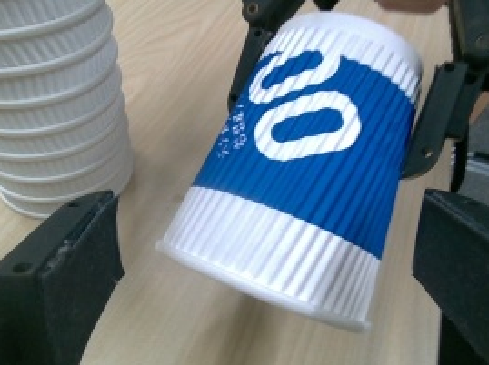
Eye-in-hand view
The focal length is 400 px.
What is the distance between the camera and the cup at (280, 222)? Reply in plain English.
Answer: The camera is separated from the cup at (280, 222) by 4.1 in.
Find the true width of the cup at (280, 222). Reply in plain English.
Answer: The cup at (280, 222) is roughly 2.3 in across.
